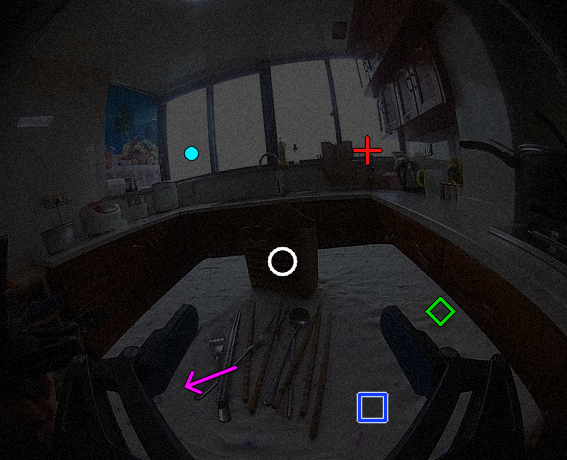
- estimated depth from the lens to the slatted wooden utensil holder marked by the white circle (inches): 16.9
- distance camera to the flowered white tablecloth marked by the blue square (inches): 6.9
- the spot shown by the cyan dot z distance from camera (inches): 86.1
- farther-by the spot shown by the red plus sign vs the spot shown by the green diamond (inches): 63.3
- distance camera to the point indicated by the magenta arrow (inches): 8.7
